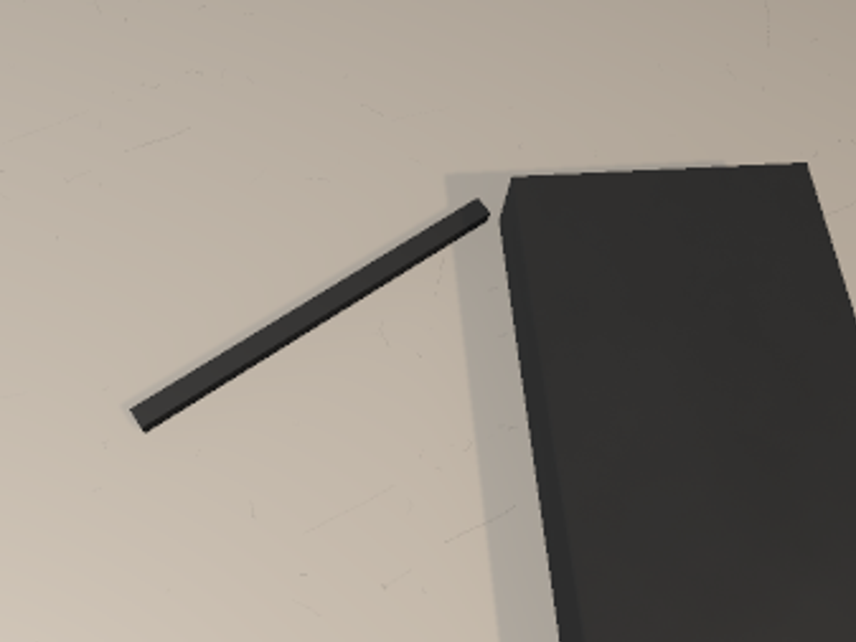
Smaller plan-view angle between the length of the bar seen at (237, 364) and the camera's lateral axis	36 deg
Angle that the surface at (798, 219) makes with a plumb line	90 deg
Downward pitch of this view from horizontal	68 deg
